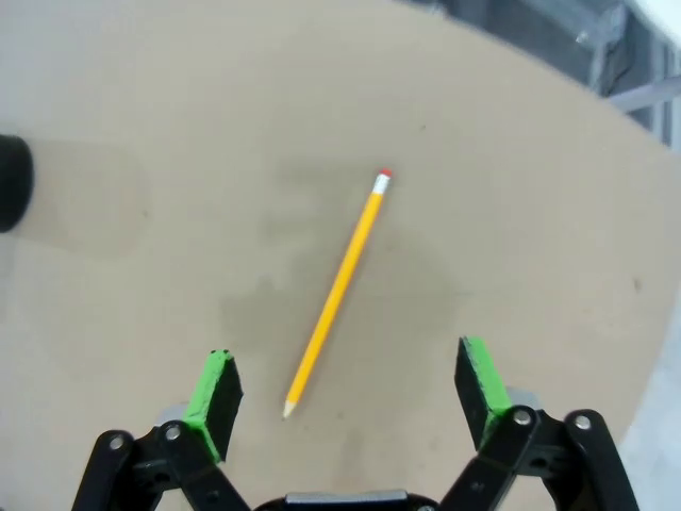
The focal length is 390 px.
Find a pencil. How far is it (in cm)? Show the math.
Position in the image: (335, 293)
Endpoints: (285, 417), (387, 169)
Span in the image = √((387 − 285)² + (417 − 169)²) = 268 px
Physical span ≈ 18.7 cm
Depth = focal length × physical span ÷ span in the image = 390 × 18.7 ÷ 268 = 27.2 cm
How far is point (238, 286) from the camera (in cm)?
24.9
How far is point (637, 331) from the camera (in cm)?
28.7
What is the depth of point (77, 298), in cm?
23.8
